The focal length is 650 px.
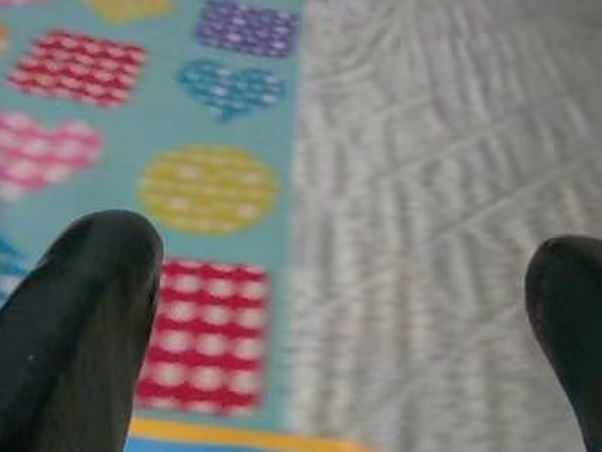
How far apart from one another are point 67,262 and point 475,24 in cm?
104.0

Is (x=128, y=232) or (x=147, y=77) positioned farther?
(x=147, y=77)

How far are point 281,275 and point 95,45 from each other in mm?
407

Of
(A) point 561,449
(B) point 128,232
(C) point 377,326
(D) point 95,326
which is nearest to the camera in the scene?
(D) point 95,326

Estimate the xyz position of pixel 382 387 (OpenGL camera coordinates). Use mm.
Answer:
(62, -123, -495)

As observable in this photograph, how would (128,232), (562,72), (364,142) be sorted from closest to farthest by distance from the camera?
(128,232) < (364,142) < (562,72)

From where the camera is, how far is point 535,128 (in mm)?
818

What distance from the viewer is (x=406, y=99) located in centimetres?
81.0

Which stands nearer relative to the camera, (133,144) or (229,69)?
(133,144)

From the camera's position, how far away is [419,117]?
78.7cm

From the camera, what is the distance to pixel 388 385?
496 millimetres

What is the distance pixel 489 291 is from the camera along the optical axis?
1.929 ft

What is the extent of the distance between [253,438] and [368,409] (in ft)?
0.30

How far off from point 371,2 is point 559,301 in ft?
3.25

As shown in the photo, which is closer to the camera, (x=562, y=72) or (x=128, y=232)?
(x=128, y=232)

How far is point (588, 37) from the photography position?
107.9 cm

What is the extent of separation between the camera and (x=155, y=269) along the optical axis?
10.2cm

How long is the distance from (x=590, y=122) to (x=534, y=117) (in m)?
0.09

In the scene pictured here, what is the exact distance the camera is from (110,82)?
0.72 meters

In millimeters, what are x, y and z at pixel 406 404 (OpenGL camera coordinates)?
(79, -134, -486)

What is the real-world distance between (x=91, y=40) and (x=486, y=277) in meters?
0.54

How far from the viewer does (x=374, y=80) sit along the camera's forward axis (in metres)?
0.83

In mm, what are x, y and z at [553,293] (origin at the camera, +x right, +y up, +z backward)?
(38, -10, -98)
